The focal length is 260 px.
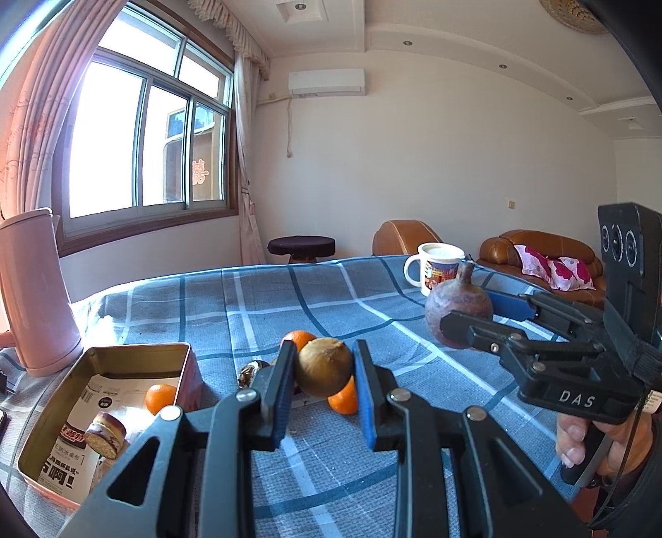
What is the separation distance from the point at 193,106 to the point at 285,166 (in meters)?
1.205

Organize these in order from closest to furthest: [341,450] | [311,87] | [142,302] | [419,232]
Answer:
[341,450] → [142,302] → [419,232] → [311,87]

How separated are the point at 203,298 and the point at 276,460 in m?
0.313

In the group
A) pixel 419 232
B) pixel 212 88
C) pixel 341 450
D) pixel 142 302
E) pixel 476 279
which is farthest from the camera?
pixel 212 88

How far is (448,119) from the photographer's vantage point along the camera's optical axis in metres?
2.028

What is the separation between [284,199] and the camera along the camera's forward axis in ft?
8.307

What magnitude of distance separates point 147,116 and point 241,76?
1136 mm

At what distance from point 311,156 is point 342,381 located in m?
2.641

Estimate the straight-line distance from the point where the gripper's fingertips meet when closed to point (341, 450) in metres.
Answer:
0.109

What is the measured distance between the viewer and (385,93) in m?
2.039

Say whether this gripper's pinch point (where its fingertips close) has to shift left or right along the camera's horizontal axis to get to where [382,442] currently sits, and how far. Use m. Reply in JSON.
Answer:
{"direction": "right", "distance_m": 0.018}

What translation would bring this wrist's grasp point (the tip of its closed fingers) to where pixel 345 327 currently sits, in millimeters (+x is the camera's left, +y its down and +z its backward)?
(-33, 31, -246)

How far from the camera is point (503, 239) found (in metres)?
2.096

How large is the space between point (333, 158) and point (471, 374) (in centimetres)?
251.9

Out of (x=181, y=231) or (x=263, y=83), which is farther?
(x=263, y=83)

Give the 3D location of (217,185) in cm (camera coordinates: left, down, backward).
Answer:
(99.2, -91.0, -208.9)

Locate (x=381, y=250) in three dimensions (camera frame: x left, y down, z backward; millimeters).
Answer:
(-440, -250, -1894)

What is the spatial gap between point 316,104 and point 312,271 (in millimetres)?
2504

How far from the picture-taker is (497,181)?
7.063 feet

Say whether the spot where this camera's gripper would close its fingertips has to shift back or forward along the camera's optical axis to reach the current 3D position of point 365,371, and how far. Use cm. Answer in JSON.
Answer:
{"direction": "back", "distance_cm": 3.8}

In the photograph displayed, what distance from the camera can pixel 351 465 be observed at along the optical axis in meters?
0.156

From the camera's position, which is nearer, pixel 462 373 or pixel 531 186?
pixel 462 373

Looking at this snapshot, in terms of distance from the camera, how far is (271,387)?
0.271 feet

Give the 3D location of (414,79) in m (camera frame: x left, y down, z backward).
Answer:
(-0.976, -2.188, -1.923)

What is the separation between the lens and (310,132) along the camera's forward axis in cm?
228.7

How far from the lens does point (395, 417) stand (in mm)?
72
